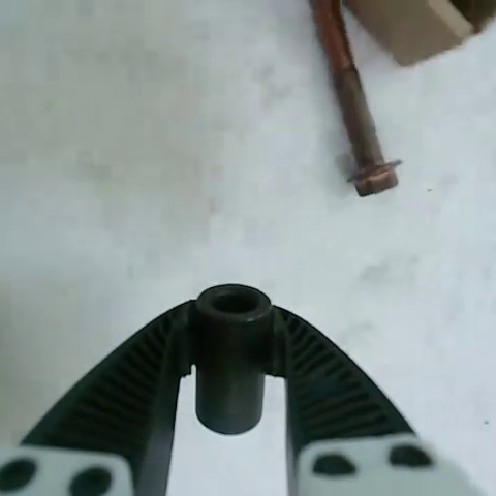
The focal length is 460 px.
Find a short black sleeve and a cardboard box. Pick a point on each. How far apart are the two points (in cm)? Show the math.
Short black sleeve: pixel (230, 382), depth ≈ 12.0 cm
Cardboard box: pixel (419, 25), depth ≈ 14.5 cm
Offset in the image plane ≈ 11.8 cm
Depth offset = 14.5 − 12.0 = 2.5 cm
Total distance = √(offset in the image plane² + depth offset²) = √(11.8² + 2.5²) = 12.1 cm
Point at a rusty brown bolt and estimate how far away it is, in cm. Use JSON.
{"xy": [351, 103], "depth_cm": 17.4}
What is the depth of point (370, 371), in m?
0.196
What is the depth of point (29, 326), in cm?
17.5
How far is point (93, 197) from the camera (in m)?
0.172
